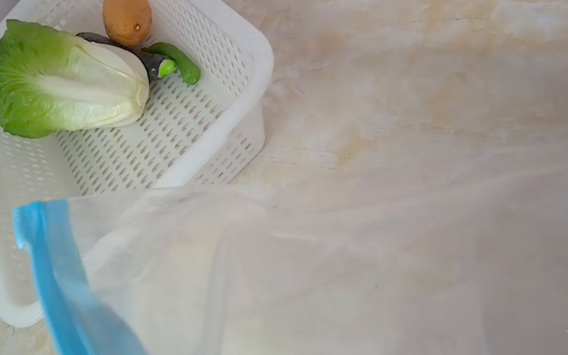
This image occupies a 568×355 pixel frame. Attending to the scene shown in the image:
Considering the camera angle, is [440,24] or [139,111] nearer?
[440,24]

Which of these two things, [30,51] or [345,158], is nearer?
[345,158]

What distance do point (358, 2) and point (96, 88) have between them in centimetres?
25.6

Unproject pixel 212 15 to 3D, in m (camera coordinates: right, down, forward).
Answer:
(-0.057, -0.118, 0.313)

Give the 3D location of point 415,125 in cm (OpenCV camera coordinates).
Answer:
(9.2, -3.7, 34.0)

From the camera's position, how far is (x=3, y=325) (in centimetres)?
39.4

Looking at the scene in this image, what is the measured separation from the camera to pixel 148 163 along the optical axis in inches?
15.96

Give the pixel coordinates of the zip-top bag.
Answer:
(441, 290)

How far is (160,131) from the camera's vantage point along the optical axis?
414mm

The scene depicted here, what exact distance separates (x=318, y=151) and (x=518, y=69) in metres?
0.142

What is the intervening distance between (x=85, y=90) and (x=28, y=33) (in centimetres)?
9.1

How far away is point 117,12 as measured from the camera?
1.360ft

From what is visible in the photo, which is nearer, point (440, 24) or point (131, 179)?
point (440, 24)

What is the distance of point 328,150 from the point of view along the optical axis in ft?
1.159

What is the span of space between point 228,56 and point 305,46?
9.4cm

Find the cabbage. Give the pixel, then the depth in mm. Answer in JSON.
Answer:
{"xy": [61, 83], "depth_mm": 365}

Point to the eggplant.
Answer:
(113, 45)

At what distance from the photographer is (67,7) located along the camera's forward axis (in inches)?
17.79

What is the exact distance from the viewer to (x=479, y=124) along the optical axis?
0.326 meters

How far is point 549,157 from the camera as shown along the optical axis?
30.6 cm
